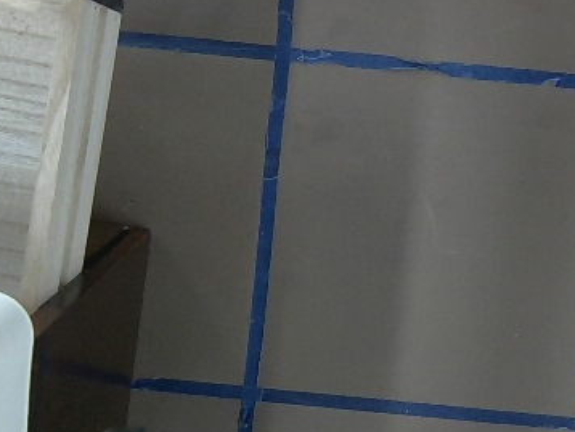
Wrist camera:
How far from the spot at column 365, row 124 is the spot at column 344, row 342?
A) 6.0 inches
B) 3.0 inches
A
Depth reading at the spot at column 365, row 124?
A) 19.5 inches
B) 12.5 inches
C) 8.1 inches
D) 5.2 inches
A
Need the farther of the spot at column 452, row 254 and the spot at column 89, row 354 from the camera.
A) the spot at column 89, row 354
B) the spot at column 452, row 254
B
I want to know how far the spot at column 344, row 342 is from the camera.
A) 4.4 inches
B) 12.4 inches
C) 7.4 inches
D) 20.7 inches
D
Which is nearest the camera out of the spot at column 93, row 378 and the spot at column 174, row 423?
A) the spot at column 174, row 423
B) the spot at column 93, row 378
B
